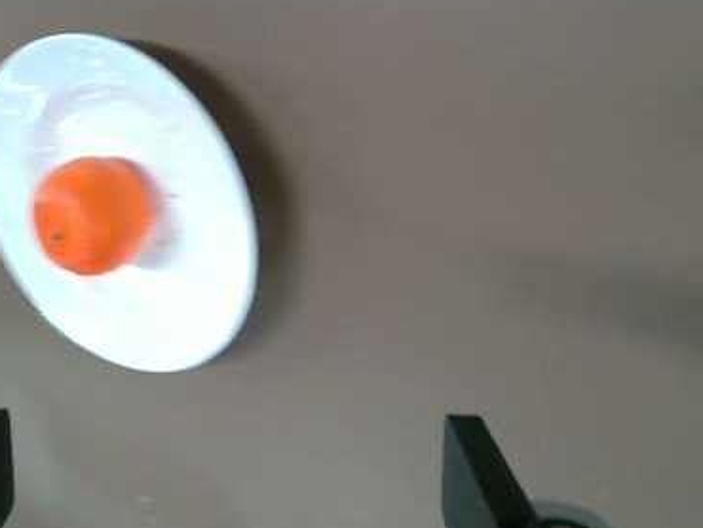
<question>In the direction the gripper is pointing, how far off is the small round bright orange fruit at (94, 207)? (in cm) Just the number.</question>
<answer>27.4</answer>
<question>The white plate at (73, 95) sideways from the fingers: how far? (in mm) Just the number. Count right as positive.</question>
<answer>-120</answer>
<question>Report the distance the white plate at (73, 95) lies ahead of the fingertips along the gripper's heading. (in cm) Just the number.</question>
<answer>31.7</answer>
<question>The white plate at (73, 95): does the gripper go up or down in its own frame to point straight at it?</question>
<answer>up</answer>
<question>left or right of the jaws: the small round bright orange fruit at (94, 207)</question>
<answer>left</answer>
